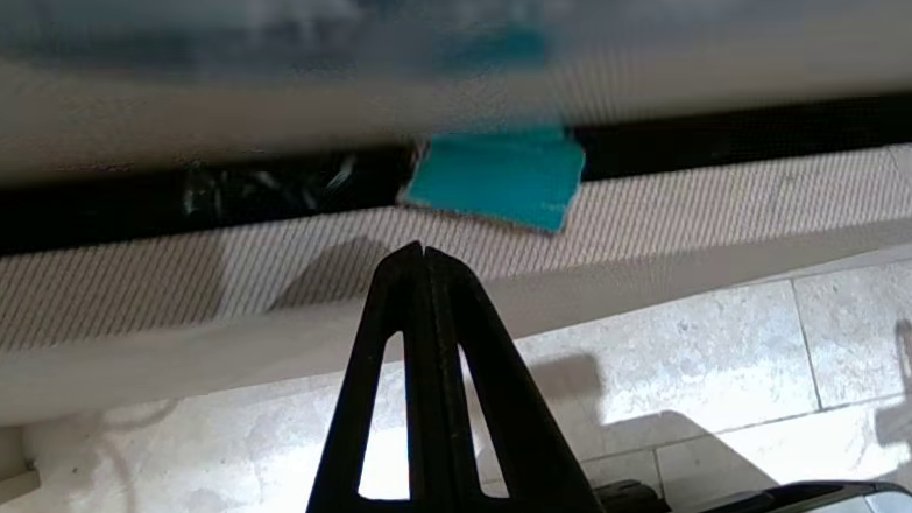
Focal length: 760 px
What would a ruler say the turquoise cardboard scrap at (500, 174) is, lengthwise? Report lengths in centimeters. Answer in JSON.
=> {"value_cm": 2.7}
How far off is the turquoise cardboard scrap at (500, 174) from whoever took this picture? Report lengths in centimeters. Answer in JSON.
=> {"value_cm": 13.0}
